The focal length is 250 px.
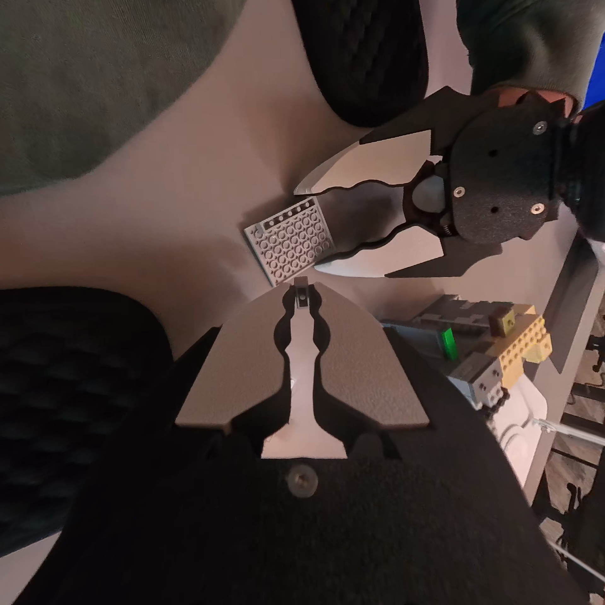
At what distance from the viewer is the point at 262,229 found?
182 millimetres

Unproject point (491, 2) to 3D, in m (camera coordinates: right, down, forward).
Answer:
(0.122, -0.194, 0.164)

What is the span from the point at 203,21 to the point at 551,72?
219 millimetres

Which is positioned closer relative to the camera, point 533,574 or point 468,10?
point 533,574

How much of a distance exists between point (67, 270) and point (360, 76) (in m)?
0.246

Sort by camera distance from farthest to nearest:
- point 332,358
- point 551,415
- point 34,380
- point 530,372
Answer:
point 551,415 → point 530,372 → point 34,380 → point 332,358

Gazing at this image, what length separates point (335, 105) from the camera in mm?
209

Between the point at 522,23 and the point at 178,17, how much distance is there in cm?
20.7

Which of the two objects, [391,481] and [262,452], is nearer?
[391,481]

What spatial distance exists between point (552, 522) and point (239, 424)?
11.430ft

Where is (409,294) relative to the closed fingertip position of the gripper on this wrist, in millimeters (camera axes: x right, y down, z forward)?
(113, 0, 124)

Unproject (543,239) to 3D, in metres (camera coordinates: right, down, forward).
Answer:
(0.381, -0.100, 0.401)

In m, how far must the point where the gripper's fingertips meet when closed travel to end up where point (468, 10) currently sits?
0.230

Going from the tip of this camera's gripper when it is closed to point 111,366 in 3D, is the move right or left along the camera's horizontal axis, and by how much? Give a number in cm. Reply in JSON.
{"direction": "left", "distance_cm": 10.3}

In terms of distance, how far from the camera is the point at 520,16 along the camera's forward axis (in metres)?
0.157

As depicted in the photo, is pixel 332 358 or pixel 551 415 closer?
pixel 332 358

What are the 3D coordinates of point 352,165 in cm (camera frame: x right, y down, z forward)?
(3.2, -8.8, 16.3)

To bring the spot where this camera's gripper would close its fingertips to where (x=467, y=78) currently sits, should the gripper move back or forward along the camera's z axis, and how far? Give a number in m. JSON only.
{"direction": "forward", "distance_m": 0.150}

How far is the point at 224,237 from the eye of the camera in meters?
0.179

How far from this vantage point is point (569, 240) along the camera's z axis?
444 mm

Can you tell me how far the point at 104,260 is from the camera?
0.148 metres

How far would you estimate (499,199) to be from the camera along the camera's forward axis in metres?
0.146

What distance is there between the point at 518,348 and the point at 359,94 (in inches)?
8.97

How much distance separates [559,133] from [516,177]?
0.023m

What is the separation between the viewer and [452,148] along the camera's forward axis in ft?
0.470

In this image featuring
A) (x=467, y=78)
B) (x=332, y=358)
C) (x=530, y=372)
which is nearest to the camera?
(x=332, y=358)

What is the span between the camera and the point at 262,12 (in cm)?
18.3
